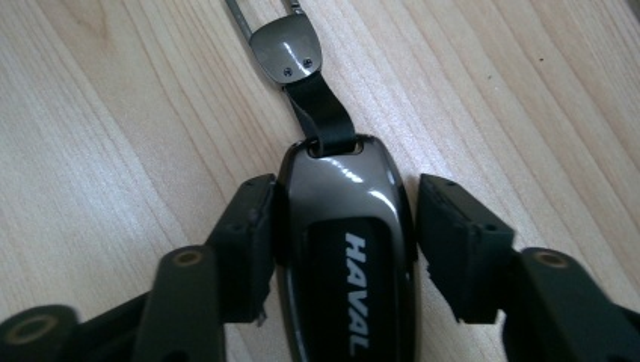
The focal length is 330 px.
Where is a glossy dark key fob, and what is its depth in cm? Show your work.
Position in the image: (347, 246)
Endpoints: (279, 248), (414, 248)
Size in pixels = 414 − 279 = 135 px
True size ≈ 3.5 cm
Depth = focal length × true size / size in pixels = 330 × 3.5 / 135 = 8.6 cm
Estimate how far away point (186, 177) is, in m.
0.111
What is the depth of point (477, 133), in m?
0.110
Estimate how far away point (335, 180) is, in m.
0.081
